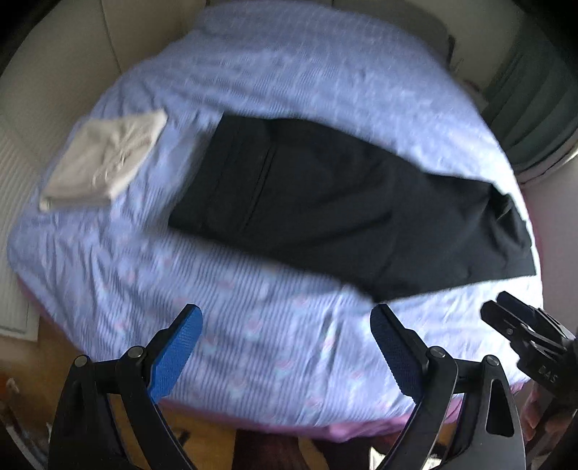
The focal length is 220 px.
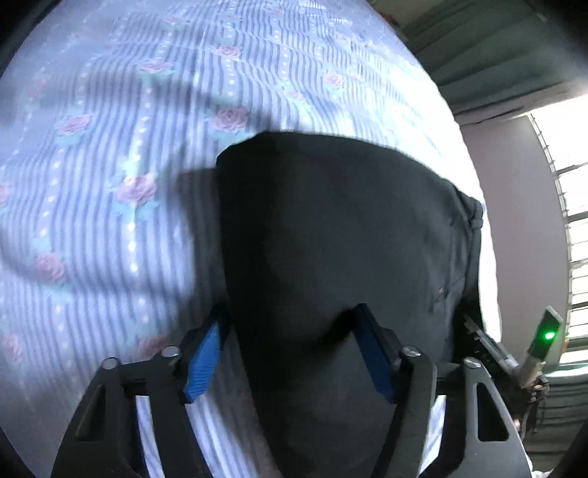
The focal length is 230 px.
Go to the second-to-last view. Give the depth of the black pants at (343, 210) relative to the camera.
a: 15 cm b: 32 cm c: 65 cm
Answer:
b: 32 cm
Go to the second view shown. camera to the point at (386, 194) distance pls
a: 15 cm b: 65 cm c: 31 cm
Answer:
a: 15 cm
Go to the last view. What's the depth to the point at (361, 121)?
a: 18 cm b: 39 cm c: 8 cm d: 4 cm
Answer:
a: 18 cm
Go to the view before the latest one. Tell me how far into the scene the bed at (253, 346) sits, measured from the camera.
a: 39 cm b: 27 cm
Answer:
b: 27 cm
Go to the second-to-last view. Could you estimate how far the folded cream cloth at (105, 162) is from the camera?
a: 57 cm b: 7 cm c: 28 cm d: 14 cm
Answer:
c: 28 cm
